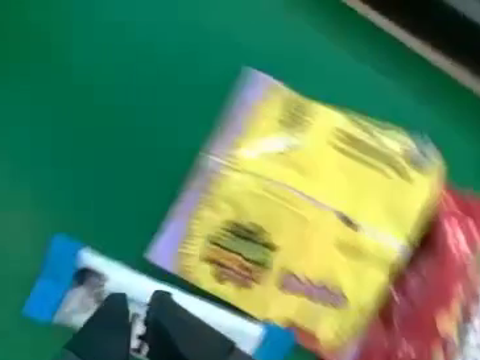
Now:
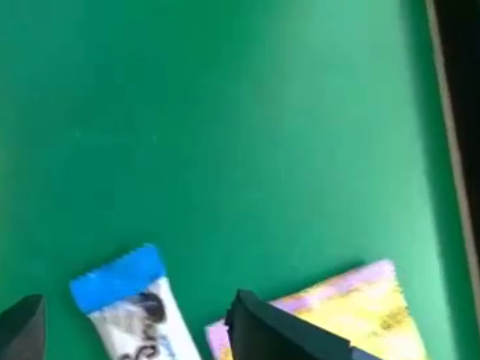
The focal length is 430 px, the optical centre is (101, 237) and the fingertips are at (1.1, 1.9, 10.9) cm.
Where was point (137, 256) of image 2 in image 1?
[56, 250]
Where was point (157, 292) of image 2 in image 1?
[86, 265]
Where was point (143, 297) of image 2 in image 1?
[79, 277]
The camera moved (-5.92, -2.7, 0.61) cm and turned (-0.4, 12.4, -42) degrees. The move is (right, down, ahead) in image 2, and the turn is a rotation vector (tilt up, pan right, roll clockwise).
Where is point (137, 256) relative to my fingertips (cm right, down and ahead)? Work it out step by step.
Same point in image 1: (56, 250)
Lens distortion: small
Without the rotation = (56, 250) rotated by (0.4, -12.4, 42) degrees = (-29, 179)
Shift in x = -29 - 137 = -166 px
Pixels from centre = -29 - 101 = -130 px
Depth = (focal length · move right - pixels from centre · move ahead) / shift = (430 · (-5.92) - (-130) · 0.61) / (-166) = (-2545.6 - (-79.3)) / (-166) = -2466.3 / (-166) = 14.9 cm
Right of the camera = (x - centre x) · depth / focal length = (137 - 101) · 14.9 / 430 = 1.2 cm
Down from the camera = (y - centre y) · depth / focal length = (256 - 237) · 14.9 / 430 = 0.7 cm
Offset = (right, down, depth) - fingertips = (1.2, 0.7, 14.9) - (1.1, 1.9, 10.9) = (0.1, -1.2, 4.0) cm
Between the fingers? no
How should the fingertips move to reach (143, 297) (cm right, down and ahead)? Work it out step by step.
Same point in image 1: (79, 277)
Lens distortion: small
Without the rotation = (79, 277) rotated by (0.4, -12.4, 42) degrees = (-30, 216)
Shift in x = -30 - 143 = -173 px
Pixels from centre = -30 - 101 = -131 px
Depth = (focal length · move right - pixels from centre · move ahead) / shift = (430 · (-5.92) - (-131) · 0.61) / (-173) = (-2545.6 - (-79.91)) / (-173) = -2465.69 / (-173) = 14.3 cm
Right of the camera = (x - centre x) · depth / focal length = (143 - 101) · 14.3 / 430 = 1.4 cm
Down from the camera = (y - centre y) · depth / focal length = (297 - 237) · 14.3 / 430 = 2.0 cm
Offset = (right, down, depth) - fingertips = (1.4, 2.0, 14.3) - (1.1, 1.9, 10.9) = (0.3, 0.1, 3.4) cm
Between the fingers? no
